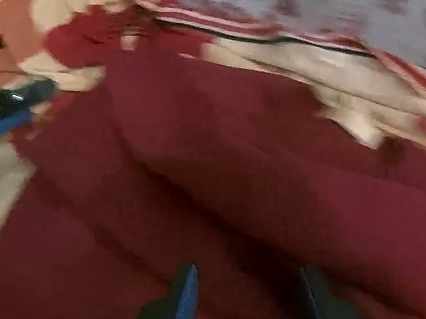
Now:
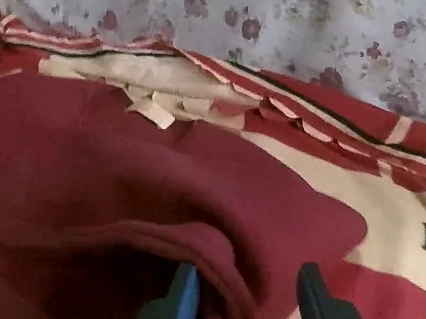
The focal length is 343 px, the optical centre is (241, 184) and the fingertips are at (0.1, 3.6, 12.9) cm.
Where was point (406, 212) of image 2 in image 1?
out of view
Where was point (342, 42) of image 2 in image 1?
out of view
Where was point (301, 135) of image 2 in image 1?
out of view
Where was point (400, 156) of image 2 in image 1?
out of view
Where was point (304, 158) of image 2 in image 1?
out of view
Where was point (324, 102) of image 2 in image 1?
out of view
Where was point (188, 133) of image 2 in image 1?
[402, 159]
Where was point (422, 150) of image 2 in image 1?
out of view
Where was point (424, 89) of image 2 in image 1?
out of view
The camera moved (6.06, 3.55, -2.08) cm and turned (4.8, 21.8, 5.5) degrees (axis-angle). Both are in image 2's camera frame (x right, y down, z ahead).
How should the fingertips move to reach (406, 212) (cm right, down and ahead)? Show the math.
Match in image 1: out of view, so can't triangulate
Depth by eye ≈ 24.9 cm
Right of the camera ≈ 13.1 cm
Down from the camera ≈ 2.2 cm
Offset = (right, down, depth) − fingertips = (13.1, 2.2, 24.9) − (0.1, 3.6, 12.9) = (13.0, -1.4, 12.0) cm
Between the fingers? no
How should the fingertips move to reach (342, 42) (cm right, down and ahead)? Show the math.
Match in image 1: out of view, so can't triangulate
Depth by eye ≈ 29.1 cm
Right of the camera ≈ 9.5 cm
Down from the camera ≈ -13.3 cm
Offset = (right, down, depth) − fingertips = (9.5, -13.3, 29.1) − (0.1, 3.6, 12.9) = (9.4, -16.9, 16.2) cm
Between the fingers? no
